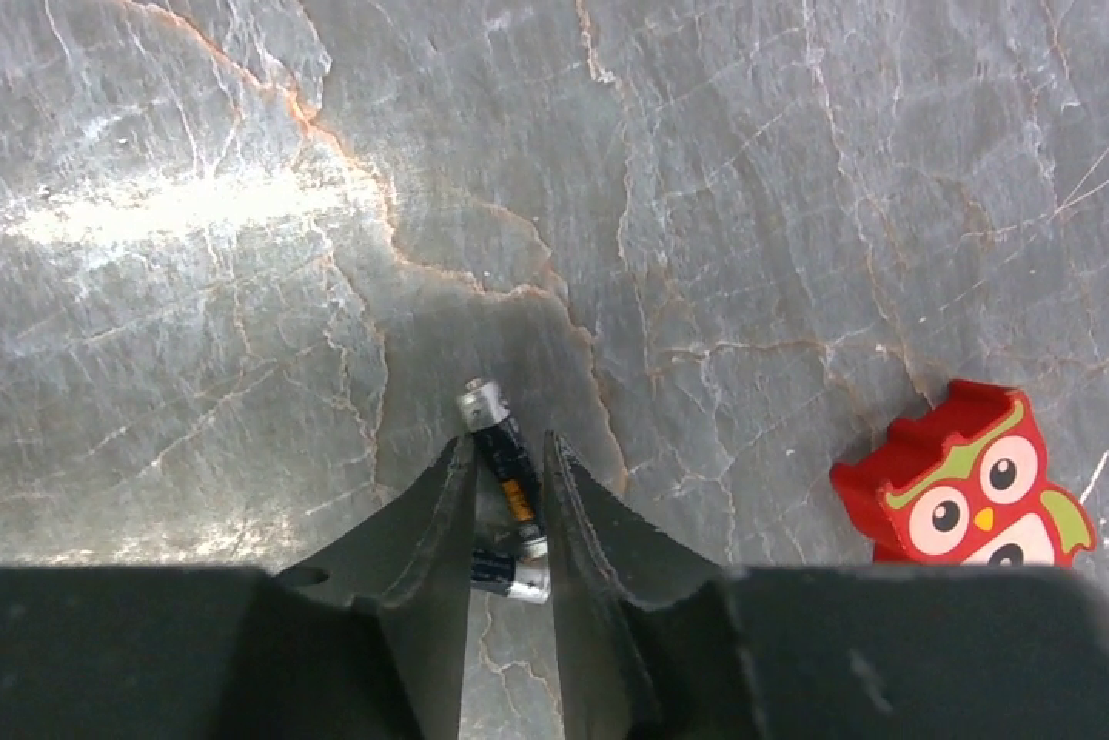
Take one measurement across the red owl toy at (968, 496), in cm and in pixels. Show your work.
Physical span ≈ 4.9 cm
Endpoints: (873, 545), (1048, 455)
Apparent span = sqrt((1048 - 873)^2 + (545 - 455)^2) = 197 px
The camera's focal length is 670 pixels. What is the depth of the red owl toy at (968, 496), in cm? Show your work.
Depth = focal length * physical span / apparent span = 670 * 4.9 / 197 = 16.7 cm
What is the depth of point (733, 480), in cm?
17.1
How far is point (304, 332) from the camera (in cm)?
14.4
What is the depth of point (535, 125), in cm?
14.9
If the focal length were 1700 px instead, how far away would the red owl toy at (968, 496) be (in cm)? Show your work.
Depth = focal length * physical span / apparent span = 1700 * 4.9 / 197 = 42.3 cm
